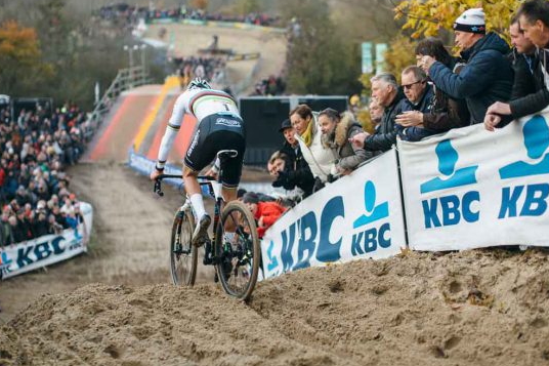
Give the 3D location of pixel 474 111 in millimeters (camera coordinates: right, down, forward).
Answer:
(1878, -672, 8131)

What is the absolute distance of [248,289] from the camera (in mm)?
7894

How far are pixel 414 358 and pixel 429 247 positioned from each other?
2737 mm

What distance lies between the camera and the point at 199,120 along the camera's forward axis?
332 inches

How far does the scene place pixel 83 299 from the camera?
323 inches

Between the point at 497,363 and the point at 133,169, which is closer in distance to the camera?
the point at 497,363

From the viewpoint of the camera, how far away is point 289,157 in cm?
1120

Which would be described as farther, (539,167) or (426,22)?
(426,22)

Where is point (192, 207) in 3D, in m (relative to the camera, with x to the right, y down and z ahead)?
(-0.84, 0.25, 8.81)

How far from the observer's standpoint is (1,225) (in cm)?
2251

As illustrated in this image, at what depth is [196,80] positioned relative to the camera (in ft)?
29.4

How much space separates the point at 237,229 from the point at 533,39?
10.3 feet

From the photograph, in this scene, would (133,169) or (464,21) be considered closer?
(464,21)

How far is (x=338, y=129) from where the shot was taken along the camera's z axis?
10242 mm

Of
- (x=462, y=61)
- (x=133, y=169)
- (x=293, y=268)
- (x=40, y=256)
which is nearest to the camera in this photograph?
(x=462, y=61)

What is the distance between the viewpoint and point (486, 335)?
20.9 feet

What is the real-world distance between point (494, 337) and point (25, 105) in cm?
4391

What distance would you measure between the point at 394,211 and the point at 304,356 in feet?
12.1

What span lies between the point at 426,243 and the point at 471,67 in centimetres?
192

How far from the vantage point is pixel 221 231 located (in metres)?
8.40

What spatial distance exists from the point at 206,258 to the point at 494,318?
9.97 feet

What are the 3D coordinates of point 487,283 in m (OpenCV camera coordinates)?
(1.80, 0.85, 7.36)

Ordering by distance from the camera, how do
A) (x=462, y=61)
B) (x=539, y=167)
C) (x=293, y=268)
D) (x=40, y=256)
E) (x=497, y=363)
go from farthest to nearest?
(x=40, y=256)
(x=293, y=268)
(x=462, y=61)
(x=539, y=167)
(x=497, y=363)
